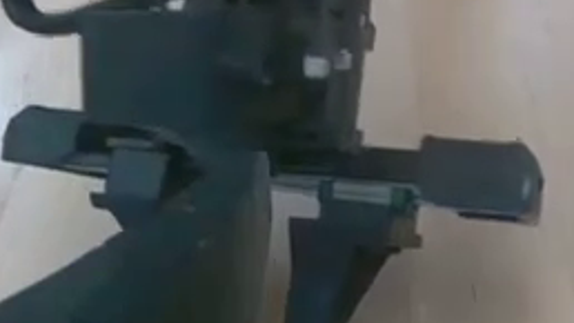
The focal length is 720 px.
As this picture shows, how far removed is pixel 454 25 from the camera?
0.346 m

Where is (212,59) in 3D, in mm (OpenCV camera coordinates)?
(-18, -26, 184)

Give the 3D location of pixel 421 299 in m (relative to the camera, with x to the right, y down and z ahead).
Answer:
(0.048, 0.048, 0.258)

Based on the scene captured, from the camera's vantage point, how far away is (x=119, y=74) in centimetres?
19.2

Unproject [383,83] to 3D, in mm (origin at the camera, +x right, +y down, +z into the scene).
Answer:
(46, -37, 332)

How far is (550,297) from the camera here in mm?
246

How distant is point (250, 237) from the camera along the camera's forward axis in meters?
0.094

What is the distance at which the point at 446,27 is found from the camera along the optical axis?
34.7cm

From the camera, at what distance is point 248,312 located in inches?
3.79

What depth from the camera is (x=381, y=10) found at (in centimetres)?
36.8

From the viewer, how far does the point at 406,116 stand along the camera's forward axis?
0.316 metres

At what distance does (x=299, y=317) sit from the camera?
0.224 metres
